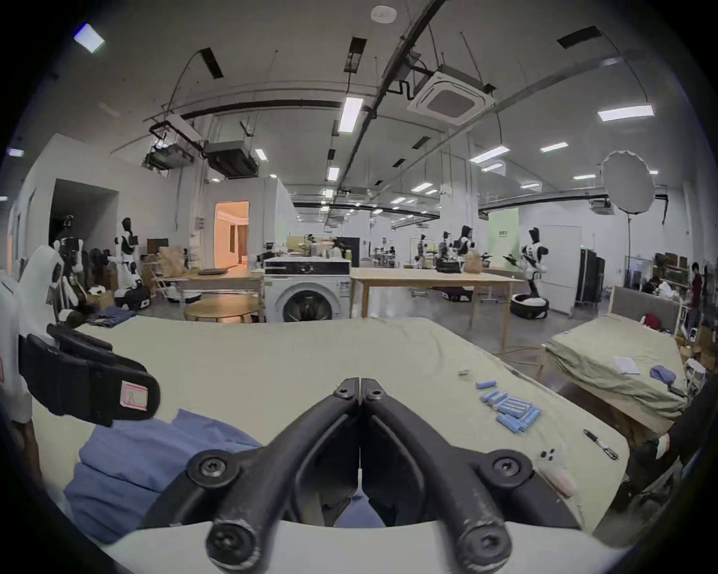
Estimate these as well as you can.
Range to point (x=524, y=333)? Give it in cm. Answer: 223 centimeters
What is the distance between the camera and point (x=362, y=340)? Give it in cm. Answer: 80 centimeters
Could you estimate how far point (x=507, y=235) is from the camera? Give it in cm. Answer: 399 centimeters
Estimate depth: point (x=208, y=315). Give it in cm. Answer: 136 centimeters
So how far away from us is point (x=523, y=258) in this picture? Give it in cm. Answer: 300 centimeters
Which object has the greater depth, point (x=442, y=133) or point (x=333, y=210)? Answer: Point (x=333, y=210)
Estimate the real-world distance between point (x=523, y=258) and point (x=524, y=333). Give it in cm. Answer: 154 centimeters
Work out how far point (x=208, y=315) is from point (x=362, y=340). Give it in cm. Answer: 129 centimeters
